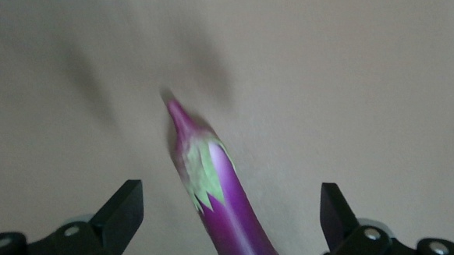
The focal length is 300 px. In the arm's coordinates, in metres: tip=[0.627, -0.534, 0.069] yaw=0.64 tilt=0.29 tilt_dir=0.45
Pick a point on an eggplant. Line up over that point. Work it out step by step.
Eggplant: pixel (233, 207)
Where the gripper would land: (218, 170)
Gap right in the image ≈ 0.010 m
Gap up in the image ≈ -0.029 m
Image right, in the arm's axes = (cos(yaw), sin(yaw)) = (cos(0.64), sin(0.64)) = (0.802, 0.597)
Image up, in the arm's axes = (-sin(yaw), cos(yaw)) = (-0.597, 0.802)
Move = gap right × image right + gap up × image up = 0.010 × (0.802, 0.597) + (-0.029) × (-0.597, 0.802) = (0.025, -0.017) m
Goal = tip + move = (0.627, -0.534) + (0.025, -0.017) = (0.652, -0.551) m
Length of the move = √(0.025² + (-0.017)²) = 0.030 m
Lined up before the move (within 0.02 m)? 0.030 ≥ 0.02, so no
